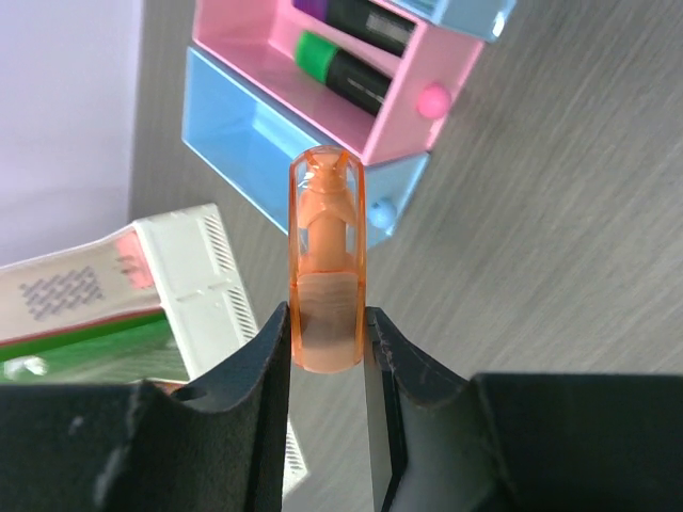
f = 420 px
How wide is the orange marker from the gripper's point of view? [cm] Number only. 2.4
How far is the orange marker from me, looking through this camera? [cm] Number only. 13.1
